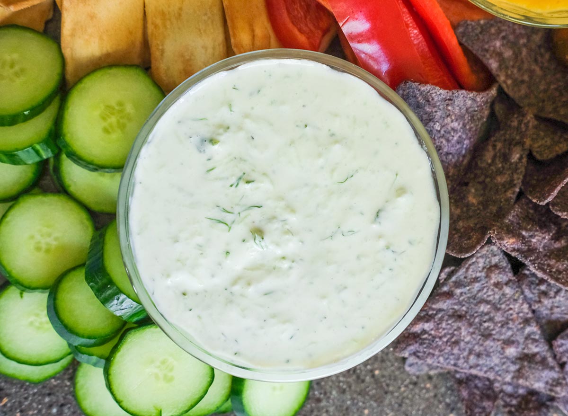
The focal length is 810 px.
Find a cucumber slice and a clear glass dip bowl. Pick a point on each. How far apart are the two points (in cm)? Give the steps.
Cucumber slice: pixel (107, 115), depth ≈ 29.9 cm
Clear glass dip bowl: pixel (187, 337), depth ≈ 28.2 cm
Gap across the image ≈ 8.6 cm
Depth gap = 29.9 - 28.2 = 1.7 cm
Straight-line distance = sqrt(gap across the image^2 + depth gap^2) = sqrt(8.6^2 + 1.7^2) = 8.8 cm
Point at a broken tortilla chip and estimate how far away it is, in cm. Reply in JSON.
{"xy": [488, 183], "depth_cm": 32.8}
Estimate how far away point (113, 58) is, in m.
0.312
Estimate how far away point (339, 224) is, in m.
0.275
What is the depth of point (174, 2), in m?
0.311
